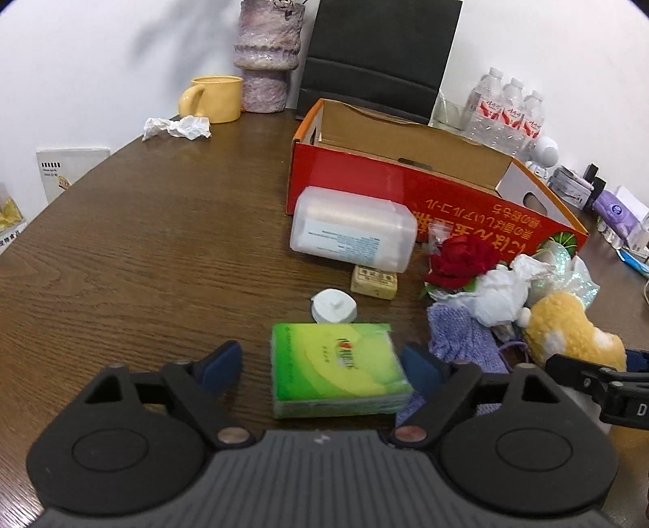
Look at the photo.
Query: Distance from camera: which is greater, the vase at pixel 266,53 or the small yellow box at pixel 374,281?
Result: the vase
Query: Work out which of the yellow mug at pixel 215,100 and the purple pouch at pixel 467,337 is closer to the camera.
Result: the purple pouch
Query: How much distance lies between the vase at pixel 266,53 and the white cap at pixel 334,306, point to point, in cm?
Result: about 50.6 centimeters
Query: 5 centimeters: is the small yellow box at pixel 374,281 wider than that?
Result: no
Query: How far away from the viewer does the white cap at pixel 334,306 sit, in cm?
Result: about 18.9 centimeters
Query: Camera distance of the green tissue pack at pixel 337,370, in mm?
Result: about 142 millimeters
